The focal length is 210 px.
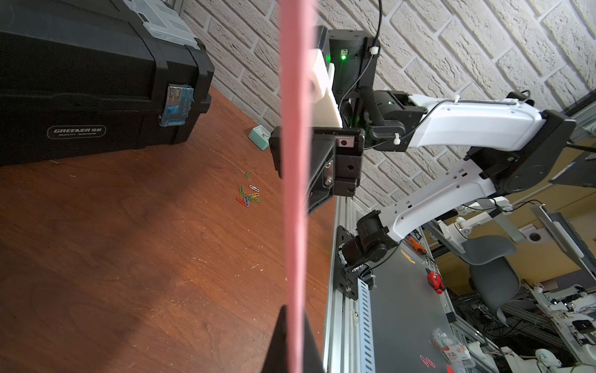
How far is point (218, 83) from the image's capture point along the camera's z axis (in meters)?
0.700

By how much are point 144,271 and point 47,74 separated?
9.10 inches

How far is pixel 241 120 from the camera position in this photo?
0.646 metres

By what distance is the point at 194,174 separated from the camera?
423mm

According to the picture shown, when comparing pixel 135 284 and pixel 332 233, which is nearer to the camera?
pixel 135 284

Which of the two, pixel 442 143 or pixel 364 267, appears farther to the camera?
pixel 364 267

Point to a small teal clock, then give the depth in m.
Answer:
[259,136], 0.606 m

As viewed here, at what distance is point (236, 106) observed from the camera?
26.46 inches

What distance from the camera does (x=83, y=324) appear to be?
8.76 inches

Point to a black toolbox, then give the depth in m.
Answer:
(80, 80), 0.242 m

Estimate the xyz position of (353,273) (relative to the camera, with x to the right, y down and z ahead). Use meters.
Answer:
(0.152, 0.191, 0.530)

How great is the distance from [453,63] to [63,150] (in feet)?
2.671

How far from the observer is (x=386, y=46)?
0.551 metres

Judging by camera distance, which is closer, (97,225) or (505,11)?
(97,225)

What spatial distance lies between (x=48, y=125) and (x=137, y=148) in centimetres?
12.4

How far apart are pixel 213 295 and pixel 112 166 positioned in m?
0.251

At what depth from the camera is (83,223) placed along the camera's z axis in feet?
0.891

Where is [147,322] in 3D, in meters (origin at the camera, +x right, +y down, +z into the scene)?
(-0.177, 0.148, 0.253)

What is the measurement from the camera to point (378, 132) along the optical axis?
29.1cm
